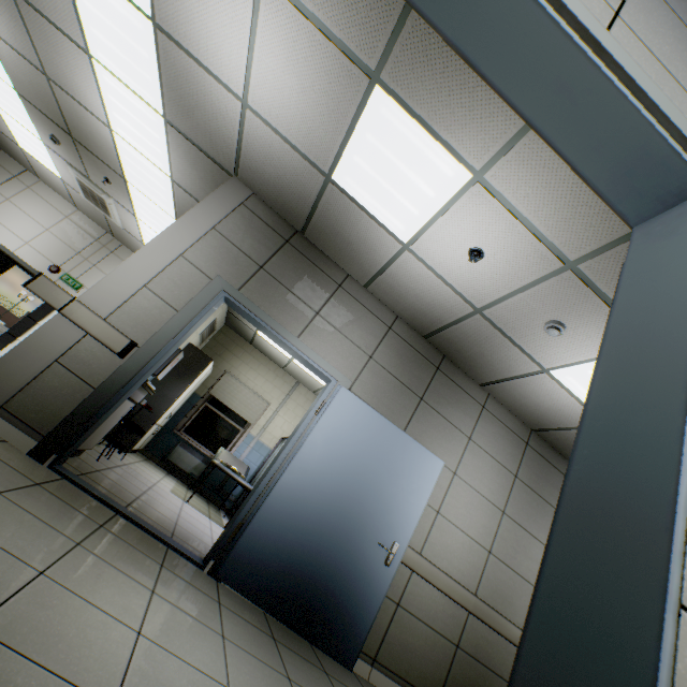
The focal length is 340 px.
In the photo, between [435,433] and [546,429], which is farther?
[546,429]

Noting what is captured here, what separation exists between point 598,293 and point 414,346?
6.64 feet

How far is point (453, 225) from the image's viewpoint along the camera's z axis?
9.71 feet

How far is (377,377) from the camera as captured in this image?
404 cm

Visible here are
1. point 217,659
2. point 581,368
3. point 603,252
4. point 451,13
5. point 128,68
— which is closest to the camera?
point 451,13

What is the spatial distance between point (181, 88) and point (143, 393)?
10.6ft

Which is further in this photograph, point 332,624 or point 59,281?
point 59,281

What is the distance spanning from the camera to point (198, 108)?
11.6 ft

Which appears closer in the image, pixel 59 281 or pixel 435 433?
pixel 435 433

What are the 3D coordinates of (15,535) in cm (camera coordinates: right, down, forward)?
(-154, 90, 161)

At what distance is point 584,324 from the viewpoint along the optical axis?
2994 millimetres

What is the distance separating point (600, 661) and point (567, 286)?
2.88 metres

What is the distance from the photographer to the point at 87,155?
5664mm

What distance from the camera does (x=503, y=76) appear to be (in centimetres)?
104

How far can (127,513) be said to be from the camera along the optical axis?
2869 millimetres

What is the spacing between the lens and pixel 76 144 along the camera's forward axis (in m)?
5.59

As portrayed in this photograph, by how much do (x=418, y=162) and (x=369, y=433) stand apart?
2.58m

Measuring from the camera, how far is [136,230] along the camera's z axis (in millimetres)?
6984

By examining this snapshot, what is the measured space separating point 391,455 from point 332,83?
338cm

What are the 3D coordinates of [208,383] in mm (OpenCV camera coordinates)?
(-3153, 942, 8039)

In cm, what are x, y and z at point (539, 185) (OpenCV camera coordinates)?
(134, -109, 236)

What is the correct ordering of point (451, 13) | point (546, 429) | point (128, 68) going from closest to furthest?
point (451, 13), point (128, 68), point (546, 429)

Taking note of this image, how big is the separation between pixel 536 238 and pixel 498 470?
2.96 m
